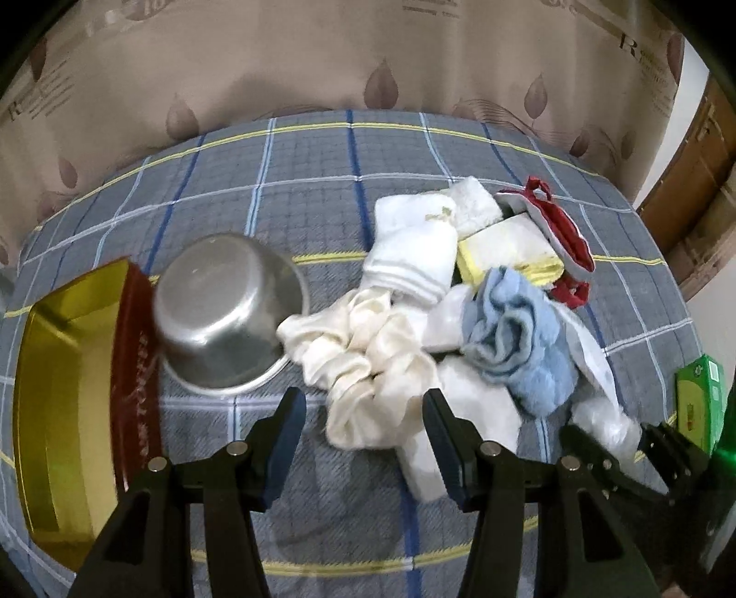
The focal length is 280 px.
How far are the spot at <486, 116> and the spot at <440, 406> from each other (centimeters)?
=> Approximately 46 cm.
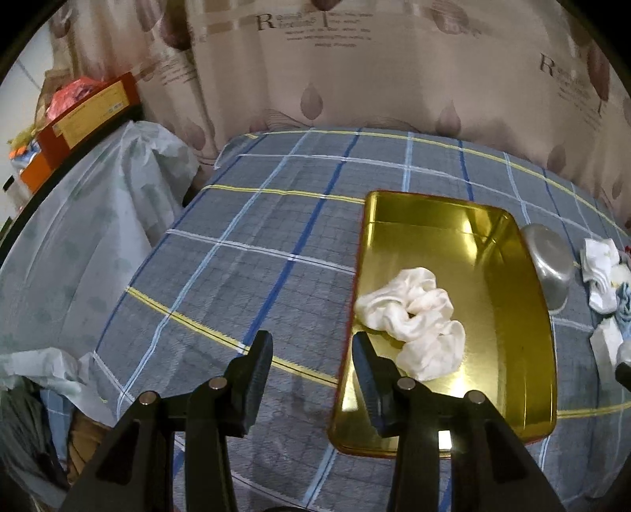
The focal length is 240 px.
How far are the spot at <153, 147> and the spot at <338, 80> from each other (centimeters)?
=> Approximately 59 cm.
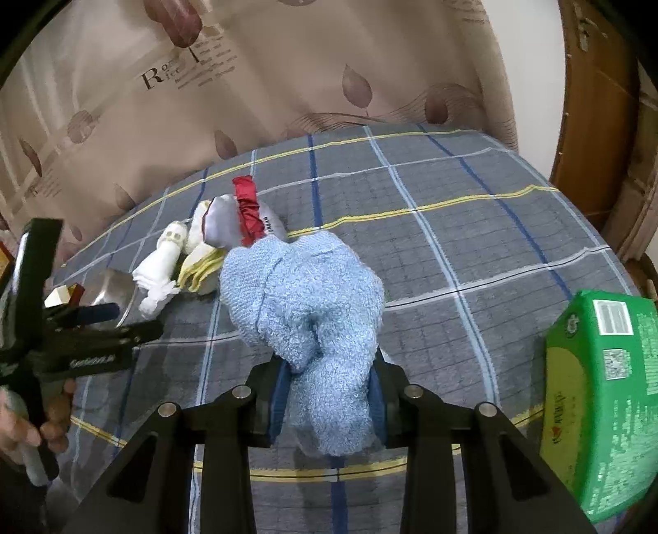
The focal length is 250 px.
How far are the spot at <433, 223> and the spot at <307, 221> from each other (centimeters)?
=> Approximately 13 cm.
